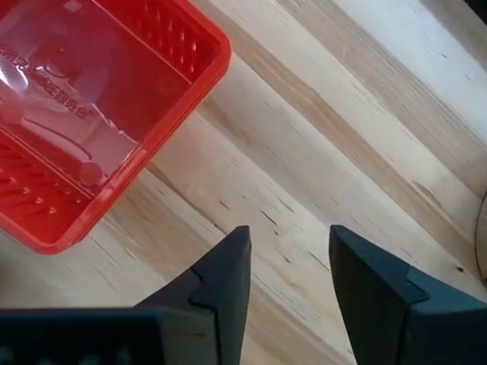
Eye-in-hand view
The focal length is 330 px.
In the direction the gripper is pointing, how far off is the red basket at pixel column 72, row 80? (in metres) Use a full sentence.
In the gripper's forward direction, the gap from the tips to the red basket at pixel column 72, row 80 measures 0.105 metres.

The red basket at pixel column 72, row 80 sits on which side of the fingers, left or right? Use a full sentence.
In the photo, the red basket at pixel column 72, row 80 is found to the left of the gripper.

